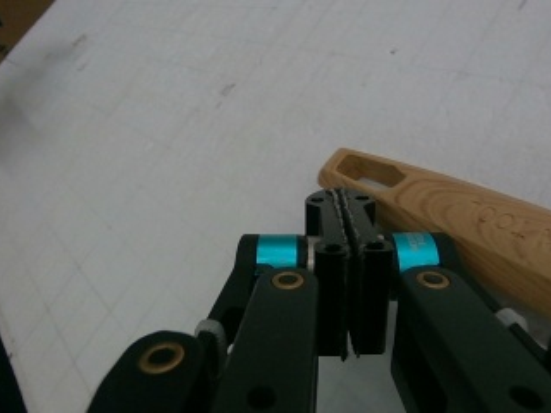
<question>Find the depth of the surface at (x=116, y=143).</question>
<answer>About 21.9 cm.</answer>
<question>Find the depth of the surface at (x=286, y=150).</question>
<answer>About 14.9 cm.</answer>
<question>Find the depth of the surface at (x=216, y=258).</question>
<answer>About 14.1 cm.</answer>
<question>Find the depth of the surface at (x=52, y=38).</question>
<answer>About 40.2 cm.</answer>
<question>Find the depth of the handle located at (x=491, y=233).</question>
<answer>About 7.6 cm.</answer>
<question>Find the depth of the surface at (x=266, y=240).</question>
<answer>About 8.6 cm.</answer>
